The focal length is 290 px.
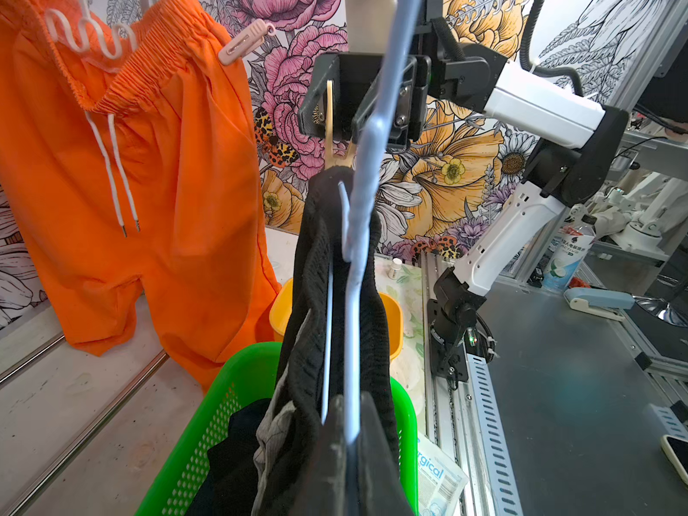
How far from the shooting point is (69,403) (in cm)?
43.2

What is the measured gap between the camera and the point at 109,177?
0.42m

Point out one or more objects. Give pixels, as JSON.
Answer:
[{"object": "wooden clothespin", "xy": [330, 116]}]

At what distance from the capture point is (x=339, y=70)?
24.5 centimetres

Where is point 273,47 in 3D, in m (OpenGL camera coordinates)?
(-0.168, 0.478, -0.691)

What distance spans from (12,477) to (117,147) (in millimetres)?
388

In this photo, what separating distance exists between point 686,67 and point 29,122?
3.858ft

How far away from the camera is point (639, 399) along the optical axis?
0.57 meters

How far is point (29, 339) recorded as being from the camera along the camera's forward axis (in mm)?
499

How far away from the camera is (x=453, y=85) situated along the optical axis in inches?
11.95

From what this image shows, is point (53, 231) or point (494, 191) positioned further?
point (494, 191)

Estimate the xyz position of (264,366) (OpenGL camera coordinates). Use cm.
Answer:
(-11.7, -14.9, -43.7)

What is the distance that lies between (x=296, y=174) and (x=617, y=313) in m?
0.96

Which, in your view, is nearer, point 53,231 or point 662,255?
point 53,231

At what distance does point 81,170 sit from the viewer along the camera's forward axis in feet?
1.36

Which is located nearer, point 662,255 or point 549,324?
point 549,324

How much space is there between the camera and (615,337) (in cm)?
70.9

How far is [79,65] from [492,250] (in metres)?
0.62
